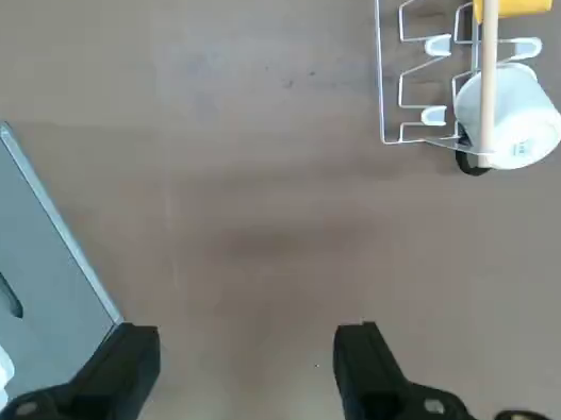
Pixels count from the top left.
1. I need the actual distance from pixel (112, 51) to pixel (46, 232), not the on-screen one. Answer in a sentence.
The distance is about 26.2 cm.
2. the camera and pixel (145, 317) less than 30 cm apart?
No
3. I'd like to know the distance between pixel (145, 317) and pixel (520, 386). Answer in a sentence.
They're about 62.8 cm apart.
